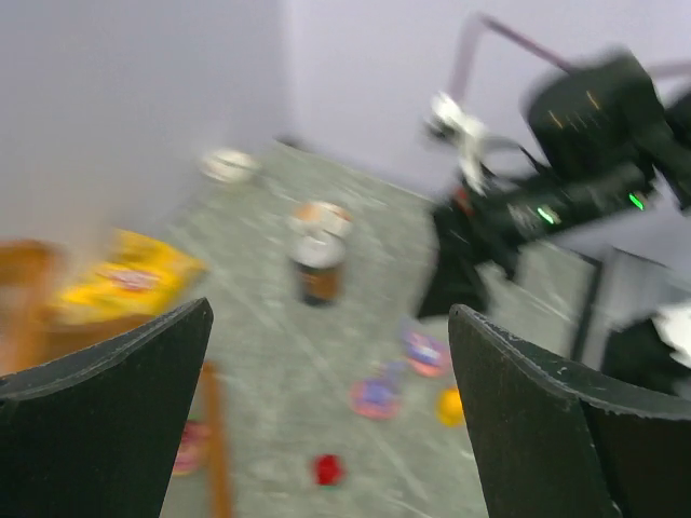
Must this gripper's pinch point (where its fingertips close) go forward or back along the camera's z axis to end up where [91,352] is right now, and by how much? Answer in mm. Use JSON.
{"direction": "back", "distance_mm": 53}

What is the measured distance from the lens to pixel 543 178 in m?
0.33

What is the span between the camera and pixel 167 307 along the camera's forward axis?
2.227ft

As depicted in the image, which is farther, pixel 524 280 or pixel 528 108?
pixel 524 280

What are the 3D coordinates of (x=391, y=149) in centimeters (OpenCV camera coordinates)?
(9.9, -23.6, 88.9)

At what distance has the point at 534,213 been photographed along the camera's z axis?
331 millimetres

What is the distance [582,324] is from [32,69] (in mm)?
844

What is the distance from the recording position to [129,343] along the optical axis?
0.335ft

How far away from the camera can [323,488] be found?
517mm

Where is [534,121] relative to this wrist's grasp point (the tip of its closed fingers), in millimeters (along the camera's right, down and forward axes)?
(133, -111, 129)

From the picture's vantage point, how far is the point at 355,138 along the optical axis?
920 mm

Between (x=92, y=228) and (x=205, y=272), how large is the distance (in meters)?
0.19

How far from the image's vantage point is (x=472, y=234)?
0.33 meters

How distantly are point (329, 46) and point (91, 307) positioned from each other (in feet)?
2.05

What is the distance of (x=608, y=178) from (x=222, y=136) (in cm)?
70.6

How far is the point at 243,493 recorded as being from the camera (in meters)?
0.51

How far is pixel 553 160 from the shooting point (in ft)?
0.97

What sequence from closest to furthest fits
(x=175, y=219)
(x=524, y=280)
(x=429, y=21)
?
(x=429, y=21)
(x=524, y=280)
(x=175, y=219)

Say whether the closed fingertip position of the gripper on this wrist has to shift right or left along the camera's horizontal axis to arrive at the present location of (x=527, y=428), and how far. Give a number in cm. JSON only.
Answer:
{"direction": "right", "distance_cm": 4.3}

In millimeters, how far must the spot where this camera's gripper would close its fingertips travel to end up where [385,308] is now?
549

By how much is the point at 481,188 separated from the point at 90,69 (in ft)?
1.75

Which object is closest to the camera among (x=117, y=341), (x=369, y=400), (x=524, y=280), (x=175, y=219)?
(x=117, y=341)

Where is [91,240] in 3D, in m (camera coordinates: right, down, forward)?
(-0.411, -0.035, 0.682)

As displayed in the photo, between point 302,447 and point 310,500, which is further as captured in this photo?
point 302,447

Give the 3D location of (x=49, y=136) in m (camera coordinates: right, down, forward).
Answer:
(-0.389, -0.165, 0.551)

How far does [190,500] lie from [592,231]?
0.78m
